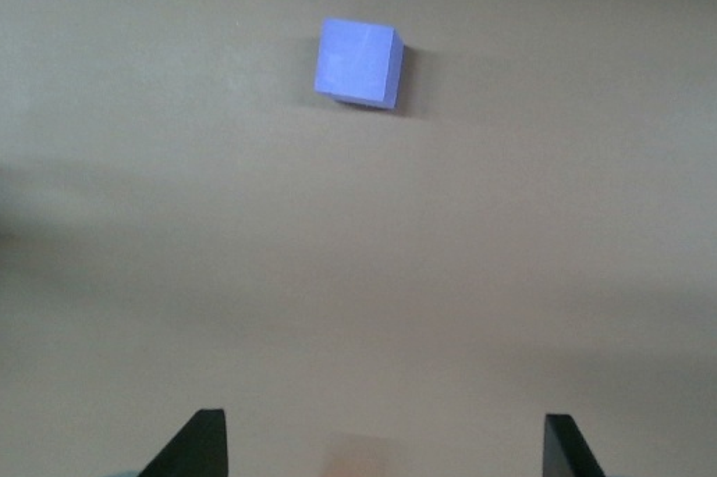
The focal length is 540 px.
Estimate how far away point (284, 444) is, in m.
0.55
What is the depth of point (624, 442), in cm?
51.3
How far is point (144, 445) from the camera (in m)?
0.56
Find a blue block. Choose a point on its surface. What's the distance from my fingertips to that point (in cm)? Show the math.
Where the fingertips would meet: pixel (389, 423), depth ≈ 16.4 cm
Blue block: pixel (361, 54), depth ≈ 43.8 cm
Forward = object depth − fingertip depth = 43.8 − 16.4 = 27.4 cm
Right of the fingertips ≈ -4.1 cm
Down from the fingertips ≈ -20.0 cm
Distance = √(forward² + right² + down²) = √(27.4² + (-4.1)² + (-20.0)²) = 34.2 cm
